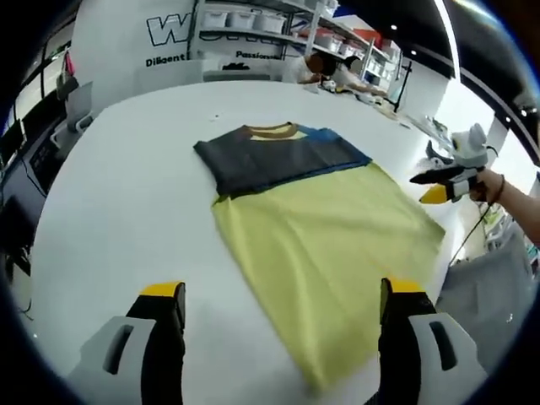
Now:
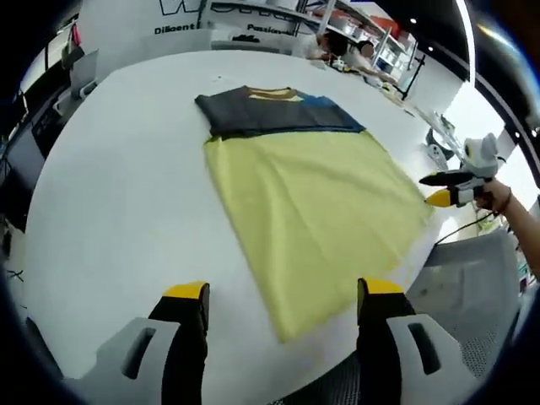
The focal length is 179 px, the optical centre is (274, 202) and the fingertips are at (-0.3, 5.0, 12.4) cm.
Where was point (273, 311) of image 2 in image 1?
[305, 371]
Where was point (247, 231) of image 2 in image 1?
[275, 307]
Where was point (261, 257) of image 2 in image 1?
[290, 326]
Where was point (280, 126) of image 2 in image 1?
[289, 174]
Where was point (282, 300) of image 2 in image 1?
[313, 362]
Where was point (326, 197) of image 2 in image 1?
[345, 252]
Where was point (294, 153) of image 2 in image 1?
[308, 206]
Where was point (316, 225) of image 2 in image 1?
[339, 285]
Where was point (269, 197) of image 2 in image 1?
[292, 266]
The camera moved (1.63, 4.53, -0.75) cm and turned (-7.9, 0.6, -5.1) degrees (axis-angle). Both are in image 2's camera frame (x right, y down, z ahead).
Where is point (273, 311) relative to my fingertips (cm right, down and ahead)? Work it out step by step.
Same point in image 1: (305, 371)
Lens distortion: too large to triangulate
Depth by eye ≈ 12.7 cm
Right of the camera ≈ -0.1 cm
Down from the camera ≈ 8.9 cm
Offset = (right, down, depth) - fingertips = (-0.1, 8.9, 12.7) - (-0.3, 5.0, 12.4) = (0.2, 3.9, 0.3) cm
Between the fingers? no
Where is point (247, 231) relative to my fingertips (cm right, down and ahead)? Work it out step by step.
Same point in image 1: (275, 307)
Lens distortion: too large to triangulate
Depth by eye ≈ 16.2 cm
Right of the camera = (x - centre x) · depth / focal length = (247 - 274) · 16.2 / 179 = -2.4 cm
Down from the camera = (y - centre y) · depth / focal length = (231 - 202) · 16.2 / 179 = 2.6 cm
Offset = (right, down, depth) - fingertips = (-2.4, 2.6, 16.2) - (-0.3, 5.0, 12.4) = (-2.1, -2.4, 3.8) cm
Between the fingers? no
